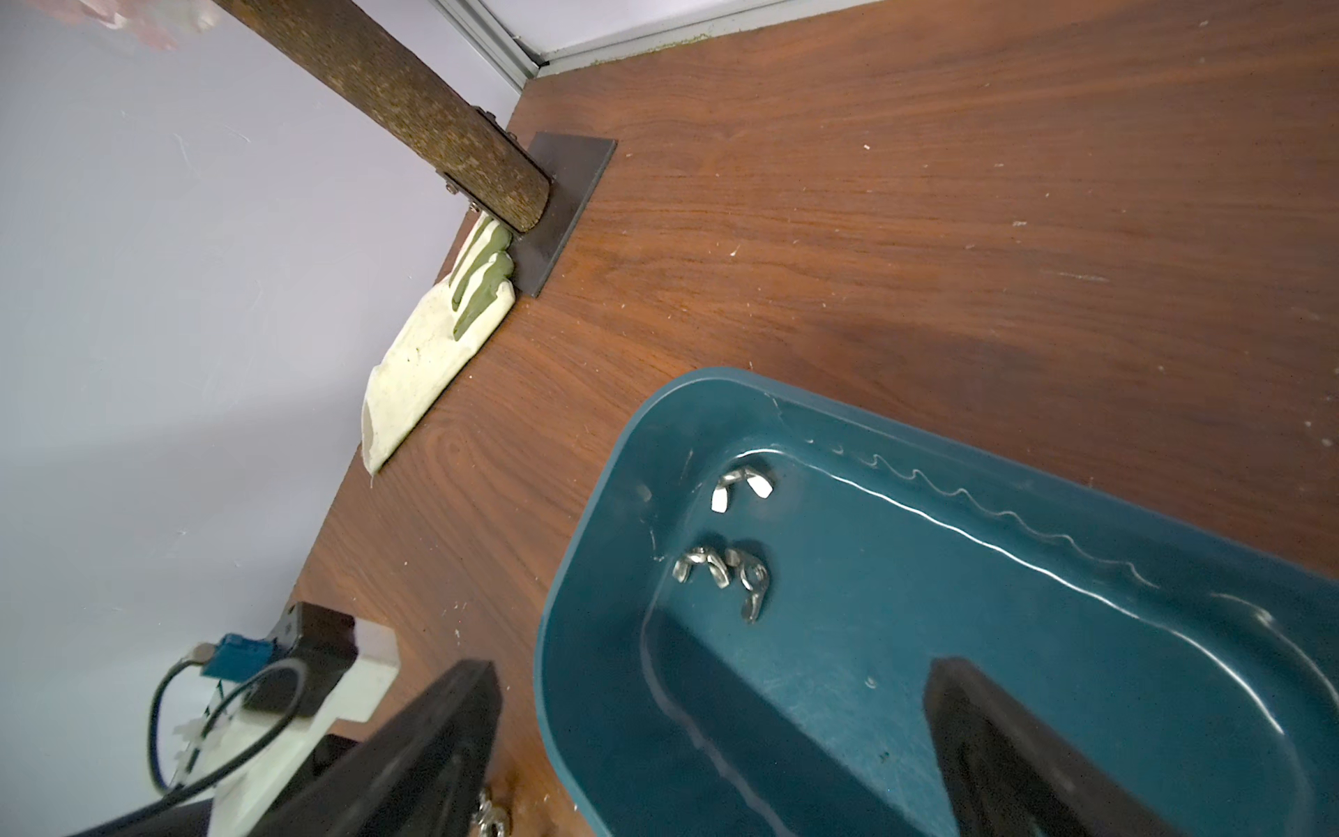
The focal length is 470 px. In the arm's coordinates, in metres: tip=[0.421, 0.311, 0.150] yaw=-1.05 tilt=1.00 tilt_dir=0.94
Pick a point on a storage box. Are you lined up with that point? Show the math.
Storage box: at (586, 653)
Where the gripper would land, going straight down: (856, 667)
Offset right in the picture ≈ -0.116 m
Offset up in the picture ≈ 0.003 m
Picture right, in the arm's axes = (cos(yaw), sin(yaw)) = (cos(-1.05), sin(-1.05)) = (0.498, -0.867)
Picture up, in the arm's axes = (-sin(yaw), cos(yaw)) = (0.867, 0.498)
Move = offset right · picture right + offset up · picture up = -0.116 · (0.498, -0.867) + 0.003 · (0.867, 0.498) = (-0.055, 0.102) m
New position = tip + move = (0.421, 0.311) + (-0.055, 0.102) = (0.366, 0.413) m
Length of the move = √((-0.055)² + 0.102²) = 0.116 m
Lined up (within 0.02 m)? 0.116 ≥ 0.02, so no
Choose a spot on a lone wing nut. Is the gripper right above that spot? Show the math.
Lone wing nut: at (761, 485)
Where the gripper would land, going straight down: (856, 667)
Offset right in the picture ≈ -0.035 m
Offset up in the picture ≈ 0.075 m
Picture right, in the arm's axes = (cos(yaw), sin(yaw)) = (cos(-1.05), sin(-1.05)) = (0.498, -0.867)
Picture up, in the arm's axes = (-sin(yaw), cos(yaw)) = (0.867, 0.498)
Move = offset right · picture right + offset up · picture up = -0.035 · (0.498, -0.867) + 0.075 · (0.867, 0.498) = (0.048, 0.068) m
New position = tip + move = (0.421, 0.311) + (0.048, 0.068) = (0.469, 0.379) m
Length of the move = √(0.048² + 0.068²) = 0.083 m
Lined up (within 0.02 m)? 0.083 ≥ 0.02, so no
